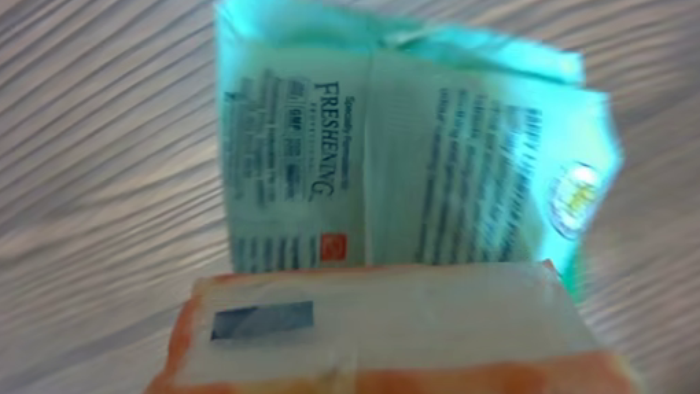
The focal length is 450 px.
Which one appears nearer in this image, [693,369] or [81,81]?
[81,81]

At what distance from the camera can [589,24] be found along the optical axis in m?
0.209

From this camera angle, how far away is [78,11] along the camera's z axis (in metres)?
0.204

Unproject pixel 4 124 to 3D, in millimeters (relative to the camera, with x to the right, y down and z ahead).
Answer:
(-164, -35, 218)

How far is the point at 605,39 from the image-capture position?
211mm

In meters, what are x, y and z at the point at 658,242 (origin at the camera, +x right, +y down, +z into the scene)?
(0.175, 0.026, 0.244)

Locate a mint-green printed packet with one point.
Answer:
[394,153]

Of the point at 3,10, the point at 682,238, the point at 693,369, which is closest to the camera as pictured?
the point at 3,10

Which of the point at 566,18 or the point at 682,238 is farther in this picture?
the point at 682,238

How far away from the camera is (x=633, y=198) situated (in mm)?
236

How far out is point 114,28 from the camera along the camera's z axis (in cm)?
20.6

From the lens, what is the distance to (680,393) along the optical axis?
276 millimetres

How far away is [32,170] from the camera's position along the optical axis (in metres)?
0.225

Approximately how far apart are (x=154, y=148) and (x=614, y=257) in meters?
0.254

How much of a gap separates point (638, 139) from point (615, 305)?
3.91 inches

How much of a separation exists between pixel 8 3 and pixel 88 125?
0.059 metres

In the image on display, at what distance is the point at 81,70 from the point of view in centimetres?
21.2

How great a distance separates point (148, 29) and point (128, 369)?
18.9cm
